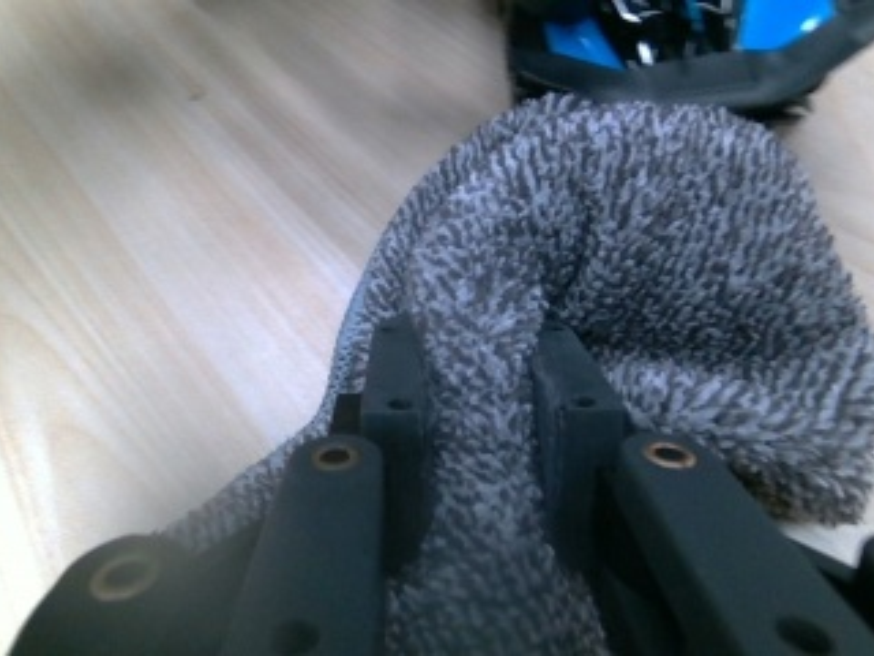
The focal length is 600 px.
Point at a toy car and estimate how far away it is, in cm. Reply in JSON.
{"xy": [741, 56], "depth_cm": 10.6}
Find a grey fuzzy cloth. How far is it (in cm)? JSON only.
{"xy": [615, 220], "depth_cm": 9.0}
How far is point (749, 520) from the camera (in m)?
0.057
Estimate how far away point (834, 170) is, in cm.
12.6
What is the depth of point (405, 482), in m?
0.074
